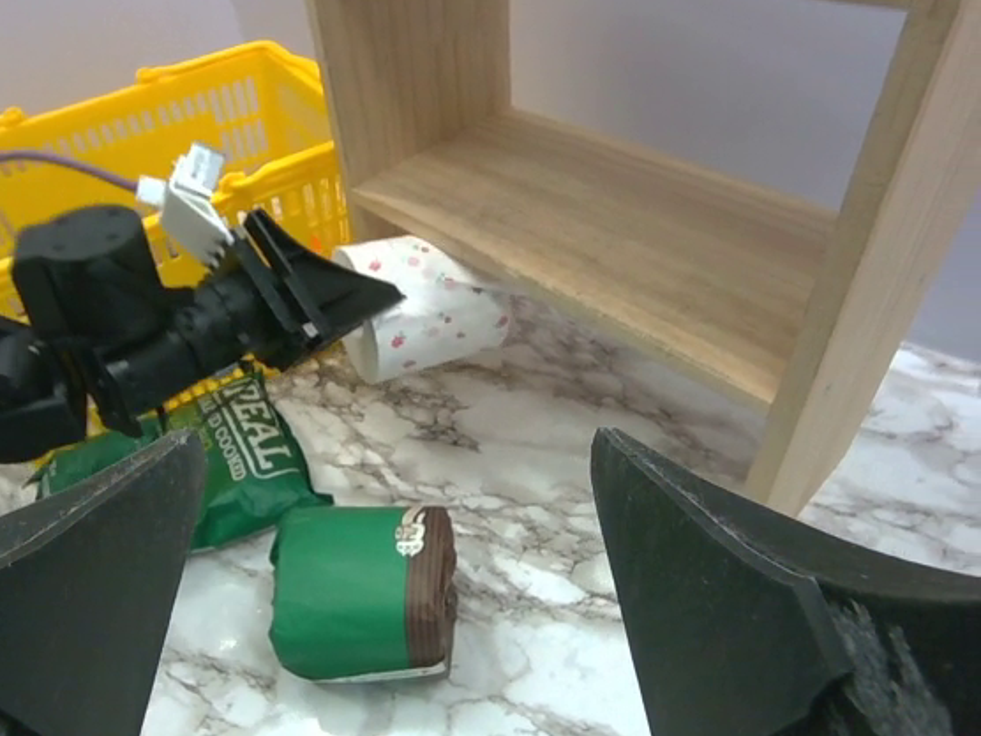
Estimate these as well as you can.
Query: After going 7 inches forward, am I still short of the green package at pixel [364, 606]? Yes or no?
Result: No.
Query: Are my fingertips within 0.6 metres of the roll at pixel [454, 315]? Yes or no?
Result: Yes.
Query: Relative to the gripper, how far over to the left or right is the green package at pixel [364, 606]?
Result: Left 2.9 centimetres.
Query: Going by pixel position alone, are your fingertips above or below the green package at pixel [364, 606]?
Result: Above.
